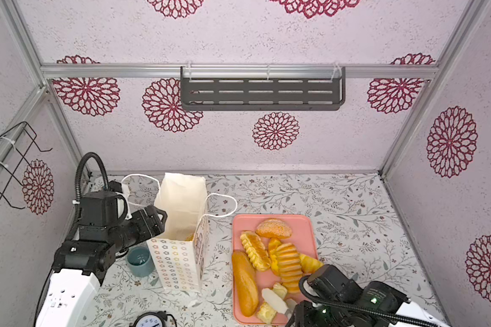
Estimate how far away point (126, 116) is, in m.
1.085
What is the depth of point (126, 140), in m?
1.171
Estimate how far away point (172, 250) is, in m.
0.758
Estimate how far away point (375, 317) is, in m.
0.524
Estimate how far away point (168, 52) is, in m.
0.920
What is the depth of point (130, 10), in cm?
83.5
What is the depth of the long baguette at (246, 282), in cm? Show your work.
Physical size ≈ 19.3 cm
Endpoints: (240, 249), (253, 315)
Apparent size = sqrt((253 - 240)^2 + (315 - 249)^2) = 67 px
Focal length ≈ 320 px
Depth = focal length * physical size / apparent size = 320 * 19.3 / 67 = 92.2 cm
